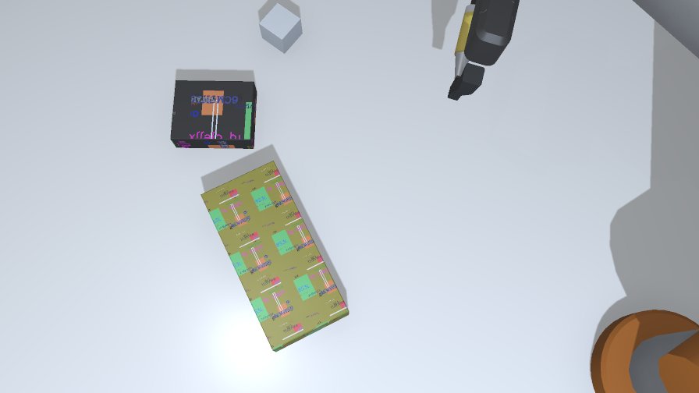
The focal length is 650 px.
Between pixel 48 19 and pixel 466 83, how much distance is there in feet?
1.710

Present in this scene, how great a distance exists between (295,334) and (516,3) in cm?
36.2

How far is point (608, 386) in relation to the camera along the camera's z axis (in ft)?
2.059

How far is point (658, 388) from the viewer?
578 mm

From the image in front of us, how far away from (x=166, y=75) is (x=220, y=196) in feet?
0.584

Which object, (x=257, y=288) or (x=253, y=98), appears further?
(x=253, y=98)

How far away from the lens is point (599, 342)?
2.162 feet

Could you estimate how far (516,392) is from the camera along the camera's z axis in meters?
0.659

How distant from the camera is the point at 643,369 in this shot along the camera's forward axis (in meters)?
0.601

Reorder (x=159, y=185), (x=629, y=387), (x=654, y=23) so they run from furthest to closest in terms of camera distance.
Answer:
(x=654, y=23) > (x=159, y=185) > (x=629, y=387)

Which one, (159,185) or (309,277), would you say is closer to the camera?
(309,277)

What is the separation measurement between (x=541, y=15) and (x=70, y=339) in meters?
0.640

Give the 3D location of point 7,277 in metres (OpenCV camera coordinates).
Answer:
(-0.359, 0.086, 0.685)

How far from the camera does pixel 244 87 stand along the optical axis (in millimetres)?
717

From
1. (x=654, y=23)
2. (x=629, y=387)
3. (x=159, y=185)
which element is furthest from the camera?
(x=654, y=23)

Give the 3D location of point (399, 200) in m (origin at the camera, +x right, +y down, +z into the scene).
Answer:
(0.054, 0.005, 0.713)

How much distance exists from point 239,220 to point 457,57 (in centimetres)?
27.2

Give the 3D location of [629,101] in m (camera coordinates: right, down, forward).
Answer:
(0.322, -0.109, 0.748)

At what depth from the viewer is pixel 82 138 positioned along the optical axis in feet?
2.393

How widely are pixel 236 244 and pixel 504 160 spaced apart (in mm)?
307

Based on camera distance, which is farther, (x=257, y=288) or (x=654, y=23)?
(x=654, y=23)

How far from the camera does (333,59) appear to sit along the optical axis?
759 mm

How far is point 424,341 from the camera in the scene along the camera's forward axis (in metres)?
0.672
